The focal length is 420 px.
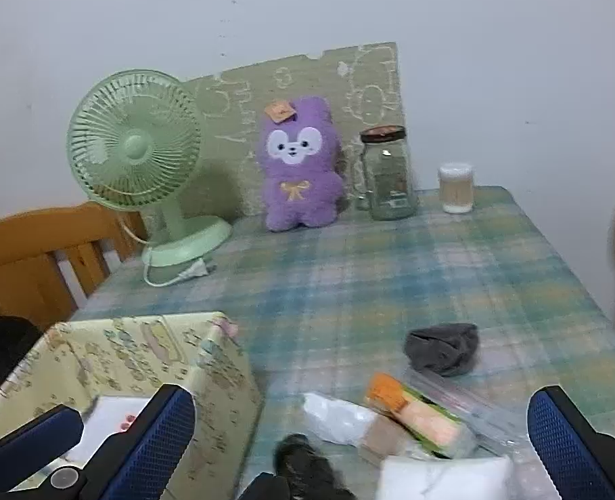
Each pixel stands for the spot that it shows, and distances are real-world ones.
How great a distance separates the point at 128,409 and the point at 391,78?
0.627 meters

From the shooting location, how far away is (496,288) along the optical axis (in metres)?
0.424

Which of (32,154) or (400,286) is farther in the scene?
(32,154)

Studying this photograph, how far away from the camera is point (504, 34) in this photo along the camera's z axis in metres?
0.596

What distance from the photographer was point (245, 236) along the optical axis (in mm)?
714

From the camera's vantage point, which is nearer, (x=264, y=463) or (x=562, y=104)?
(x=264, y=463)

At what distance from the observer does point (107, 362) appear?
34.8 cm

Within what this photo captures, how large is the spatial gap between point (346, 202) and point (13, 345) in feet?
2.703

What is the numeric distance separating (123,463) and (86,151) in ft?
1.929

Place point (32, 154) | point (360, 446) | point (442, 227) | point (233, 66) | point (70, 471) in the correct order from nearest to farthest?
point (70, 471)
point (360, 446)
point (442, 227)
point (233, 66)
point (32, 154)

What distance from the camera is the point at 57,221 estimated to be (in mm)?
838

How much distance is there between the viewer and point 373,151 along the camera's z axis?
0.618 metres

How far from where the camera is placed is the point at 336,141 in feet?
2.226

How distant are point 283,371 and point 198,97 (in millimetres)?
553

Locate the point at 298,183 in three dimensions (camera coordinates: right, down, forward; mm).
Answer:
(-16, -106, 661)

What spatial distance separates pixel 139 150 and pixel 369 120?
0.388 m

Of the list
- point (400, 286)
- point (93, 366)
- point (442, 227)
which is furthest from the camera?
point (442, 227)

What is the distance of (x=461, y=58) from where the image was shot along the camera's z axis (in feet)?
2.065

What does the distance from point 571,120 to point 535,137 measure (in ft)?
0.274

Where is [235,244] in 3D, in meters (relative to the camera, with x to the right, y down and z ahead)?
(-0.120, -0.009, 0.688)

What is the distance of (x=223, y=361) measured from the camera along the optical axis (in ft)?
0.942

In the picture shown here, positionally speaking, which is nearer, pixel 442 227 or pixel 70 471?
pixel 70 471

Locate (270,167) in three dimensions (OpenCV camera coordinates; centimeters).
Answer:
(-6.2, -13.5, 67.9)
